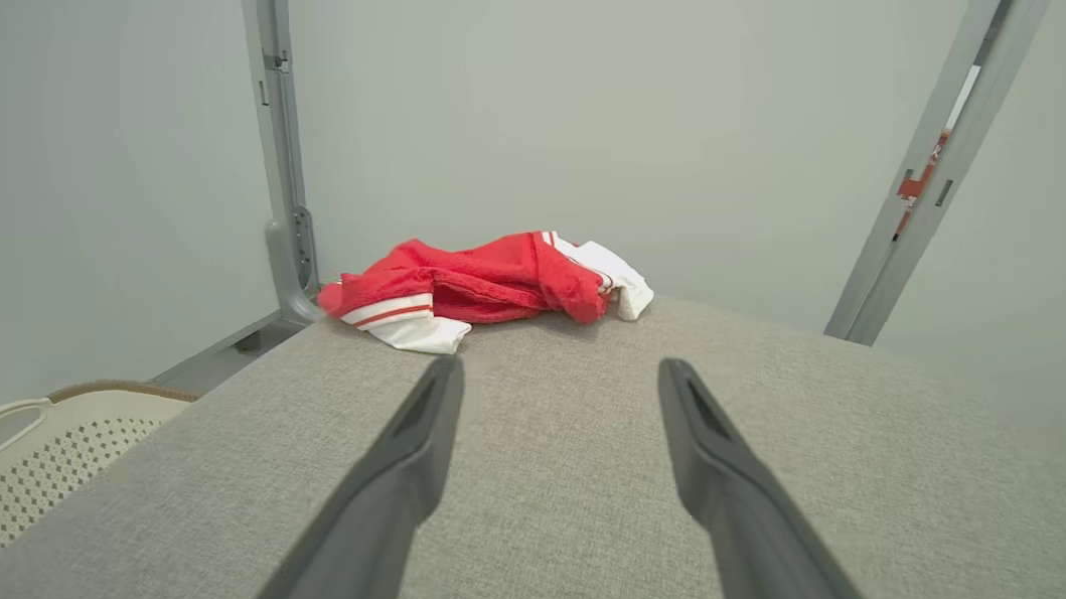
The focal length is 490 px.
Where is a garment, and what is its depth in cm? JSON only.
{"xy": [432, 290], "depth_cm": 35.2}
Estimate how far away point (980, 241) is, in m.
0.639
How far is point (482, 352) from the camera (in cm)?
36.2
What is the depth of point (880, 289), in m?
0.708
